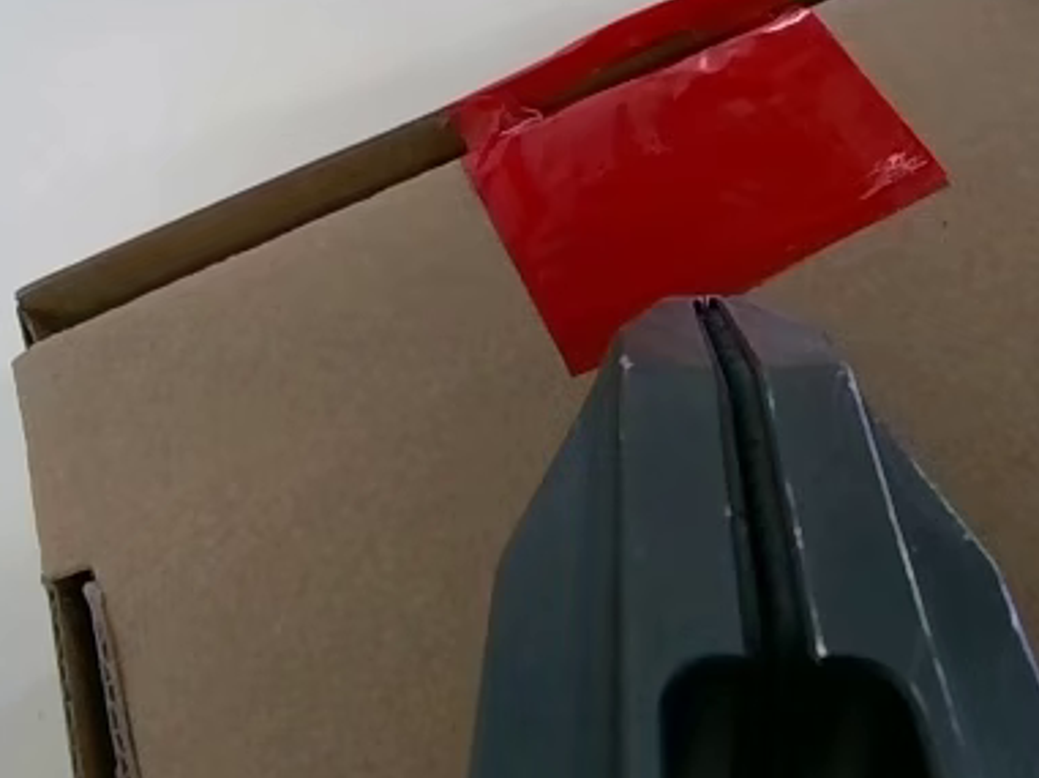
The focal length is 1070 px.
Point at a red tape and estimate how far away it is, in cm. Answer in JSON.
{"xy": [699, 176], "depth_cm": 11.7}
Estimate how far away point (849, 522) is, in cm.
6.3
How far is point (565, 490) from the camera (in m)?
0.068
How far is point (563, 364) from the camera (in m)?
0.108
